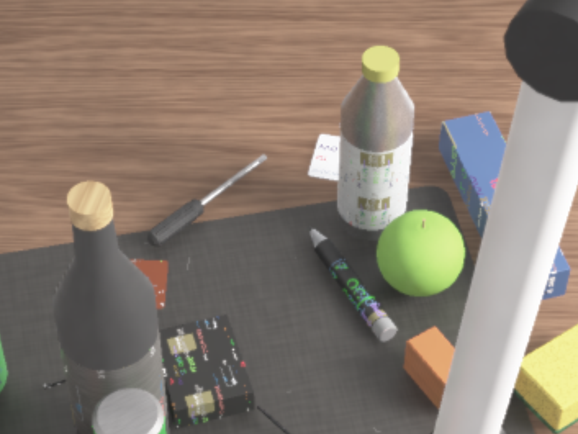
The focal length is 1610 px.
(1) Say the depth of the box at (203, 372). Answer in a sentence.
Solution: The box at (203, 372) appears at a camera distance of 1.33 m.
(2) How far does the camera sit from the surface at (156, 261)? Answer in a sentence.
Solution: The range from the camera to the surface at (156, 261) is 1.44 m.
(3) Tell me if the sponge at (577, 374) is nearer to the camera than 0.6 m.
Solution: no
